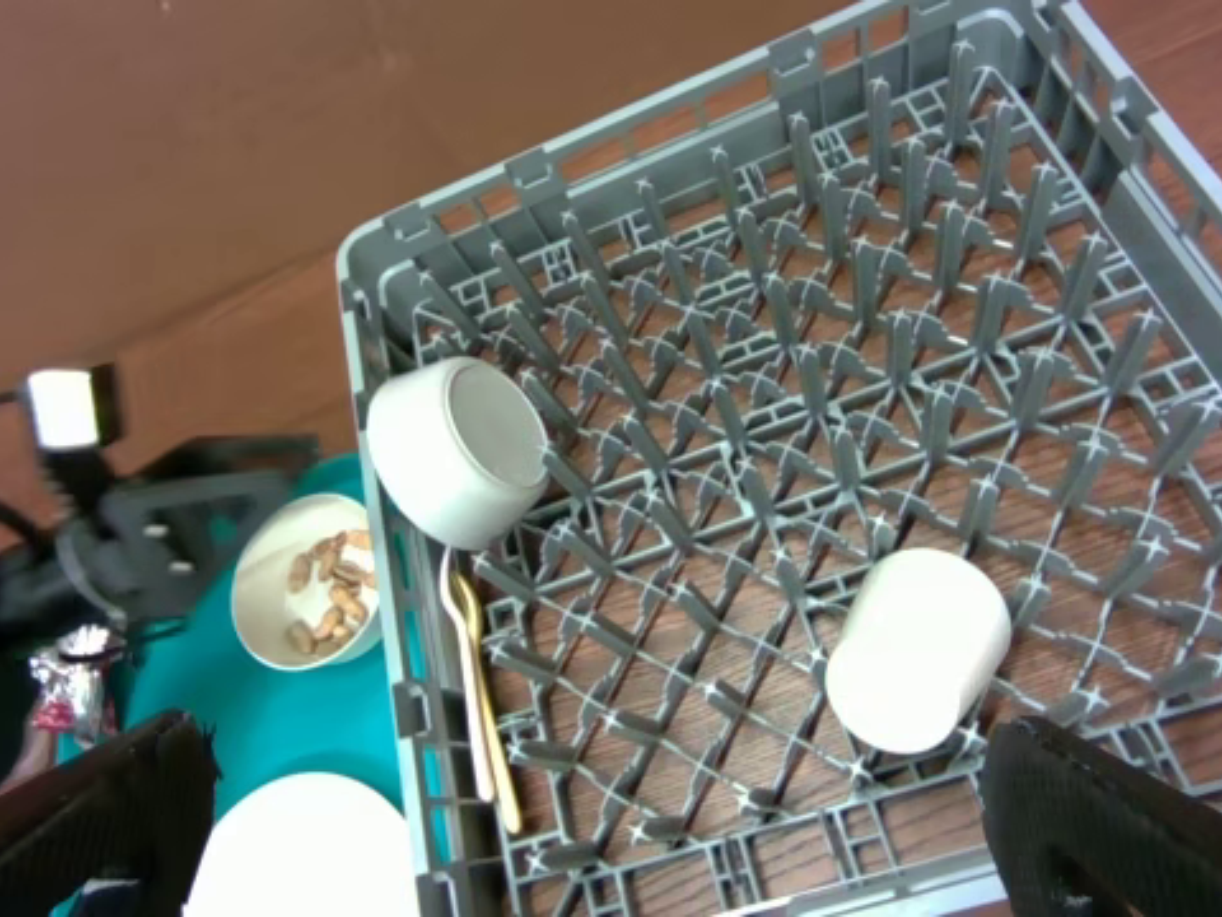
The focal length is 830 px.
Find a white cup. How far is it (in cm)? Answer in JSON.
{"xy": [922, 645], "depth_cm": 35.1}
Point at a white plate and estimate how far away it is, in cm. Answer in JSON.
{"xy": [306, 854], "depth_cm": 51.7}
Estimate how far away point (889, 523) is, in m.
0.48
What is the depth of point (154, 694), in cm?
61.0
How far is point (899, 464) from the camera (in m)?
0.49
